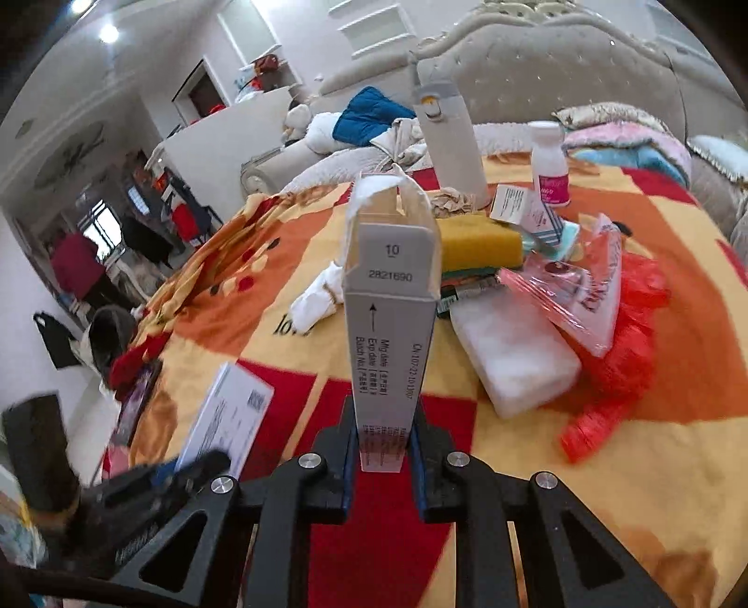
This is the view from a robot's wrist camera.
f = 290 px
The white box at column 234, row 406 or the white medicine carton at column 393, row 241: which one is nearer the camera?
the white medicine carton
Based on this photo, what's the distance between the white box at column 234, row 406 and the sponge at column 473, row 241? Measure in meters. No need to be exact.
0.19 m
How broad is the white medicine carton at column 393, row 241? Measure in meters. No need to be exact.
0.02 m
